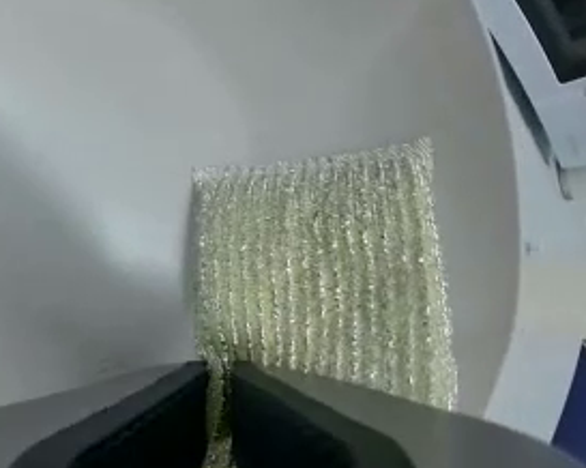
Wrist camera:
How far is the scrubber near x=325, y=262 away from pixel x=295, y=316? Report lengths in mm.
22 millimeters
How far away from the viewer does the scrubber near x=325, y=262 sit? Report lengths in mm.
121 millimeters
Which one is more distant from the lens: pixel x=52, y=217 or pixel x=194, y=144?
pixel x=194, y=144
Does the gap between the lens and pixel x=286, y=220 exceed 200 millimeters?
no
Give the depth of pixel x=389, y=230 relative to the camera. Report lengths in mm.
124 millimeters
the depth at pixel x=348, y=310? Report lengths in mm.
121 millimeters
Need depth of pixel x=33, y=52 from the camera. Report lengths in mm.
81 millimeters
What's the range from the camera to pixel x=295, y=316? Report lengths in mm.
118 millimeters
